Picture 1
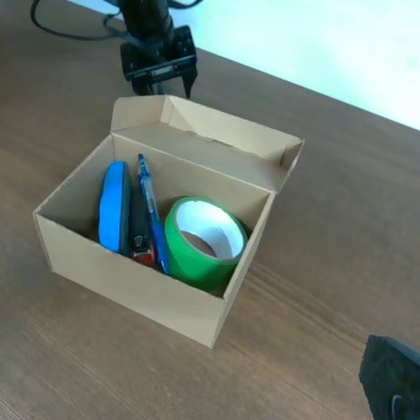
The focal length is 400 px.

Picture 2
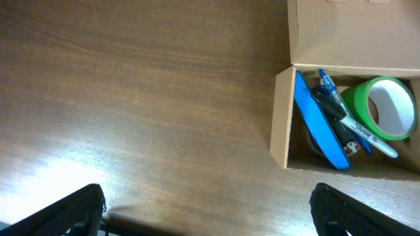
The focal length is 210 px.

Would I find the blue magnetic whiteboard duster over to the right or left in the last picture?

right

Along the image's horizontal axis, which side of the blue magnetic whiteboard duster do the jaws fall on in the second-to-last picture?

right

